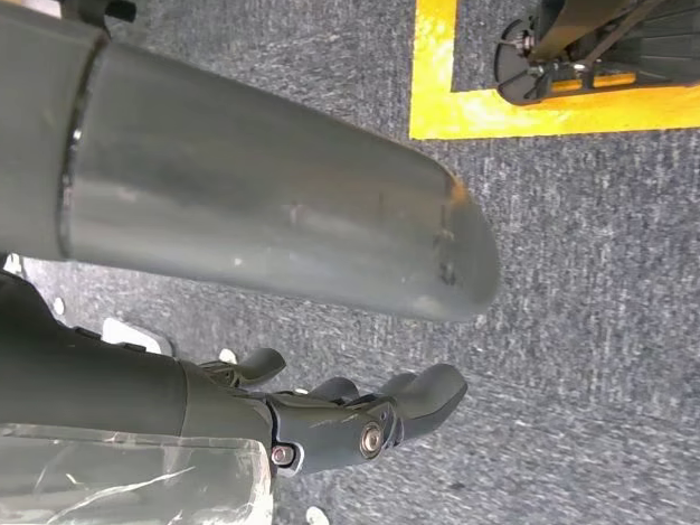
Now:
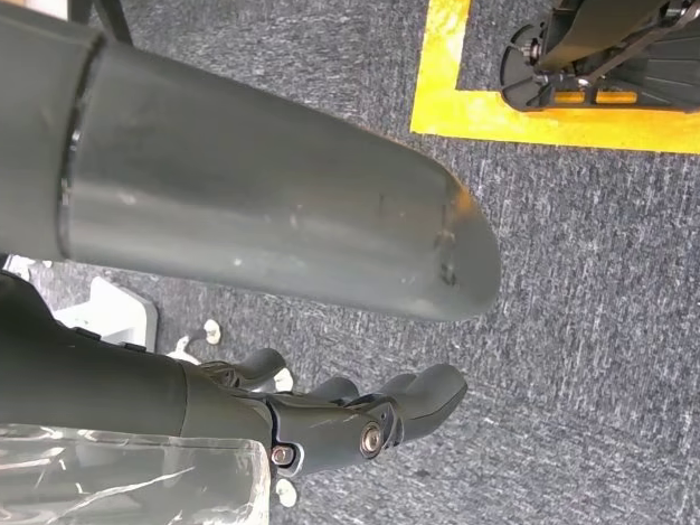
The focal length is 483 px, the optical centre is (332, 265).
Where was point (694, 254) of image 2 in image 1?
out of view
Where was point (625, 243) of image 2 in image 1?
[641, 224]
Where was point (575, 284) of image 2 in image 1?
[594, 273]
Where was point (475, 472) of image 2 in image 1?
[513, 480]
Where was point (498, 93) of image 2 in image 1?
[494, 90]
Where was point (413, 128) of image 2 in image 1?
[412, 134]
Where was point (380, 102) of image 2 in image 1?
[377, 113]
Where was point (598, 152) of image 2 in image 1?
[602, 137]
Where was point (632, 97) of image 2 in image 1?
[630, 78]
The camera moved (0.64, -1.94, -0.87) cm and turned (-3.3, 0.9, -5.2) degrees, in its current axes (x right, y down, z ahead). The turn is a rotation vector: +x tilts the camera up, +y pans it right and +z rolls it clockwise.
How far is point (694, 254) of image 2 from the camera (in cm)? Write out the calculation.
Same point in image 1: out of view, so can't triangulate
Depth by eye ~ 49.3 cm
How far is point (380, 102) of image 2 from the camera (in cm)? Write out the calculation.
Same point in image 1: (377, 113)
Lens distortion: small
With the camera's turn undone = (377, 113) rotated by (3.3, -0.9, 5.2) degrees = (385, 87)
Parallax in y = 87 - 102 = -15 px
Pixels from centre = 87 - 265 = -178 px
Depth = (focal length * move down - pixels from centre * move ahead) / parallax = (483 * (-1.94) - (-178) * (-0.87)) / (-15) = (-937.02 - 154.86) / (-15) = -1091.88 / (-15) = 72.8 cm
